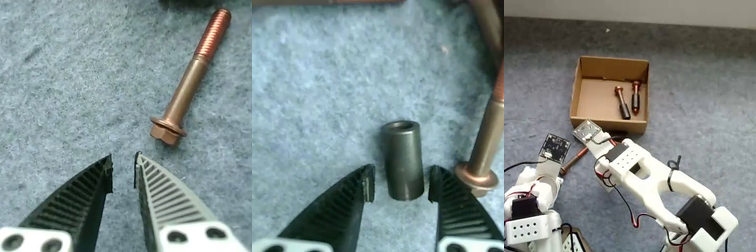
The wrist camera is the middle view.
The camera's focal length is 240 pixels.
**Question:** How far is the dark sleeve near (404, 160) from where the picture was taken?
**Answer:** about 105 mm

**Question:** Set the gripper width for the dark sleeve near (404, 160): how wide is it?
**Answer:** about 18 mm

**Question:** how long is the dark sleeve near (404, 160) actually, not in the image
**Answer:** about 38 mm

